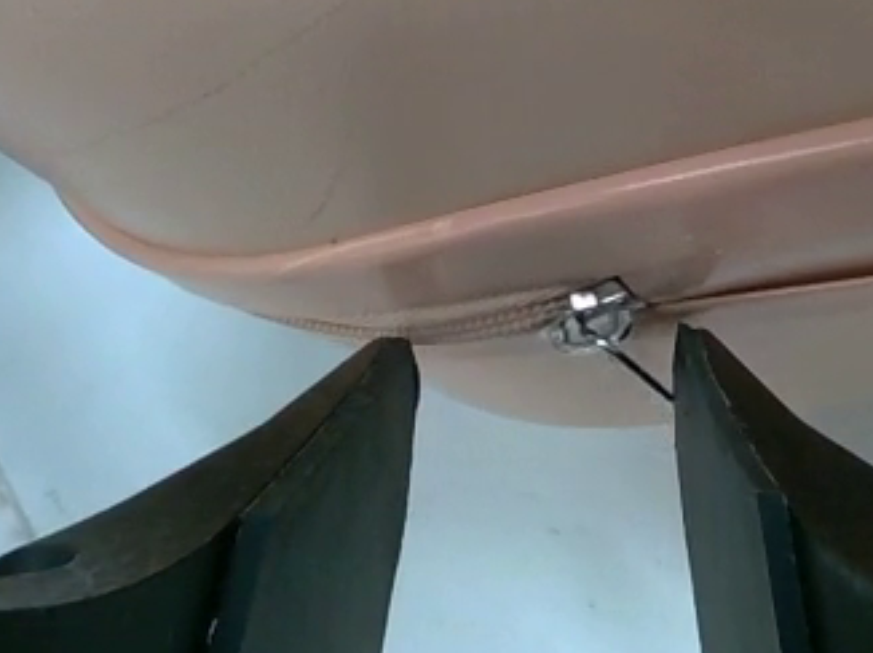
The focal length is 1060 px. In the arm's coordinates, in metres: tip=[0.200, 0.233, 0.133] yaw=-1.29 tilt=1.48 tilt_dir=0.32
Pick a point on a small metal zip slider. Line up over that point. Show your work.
Small metal zip slider: pixel (593, 317)
Where the gripper would land: (787, 563)
Error right in the picture ≈ 0.007 m (as if seen from straight overhead; perspective puts the point's pixel left of the landing spot)
Error up in the picture ≈ 0.005 m
Picture right, in the arm's axes = (cos(yaw), sin(yaw)) = (cos(-1.29), sin(-1.29)) = (0.277, -0.961)
Picture up, in the arm's axes = (-sin(yaw), cos(yaw)) = (0.961, 0.277)
Move = error right · picture right + error up · picture up = 0.007 · (0.277, -0.961) + 0.005 · (0.961, 0.277) = (0.007, -0.005) m
Goal = tip + move = (0.200, 0.233) + (0.007, -0.005) = (0.207, 0.228) m
Length of the move = √(0.007² + (-0.005)²) = 0.009 m
Lined up already (within 0.02 m)? 0.009 < 0.02, so yes
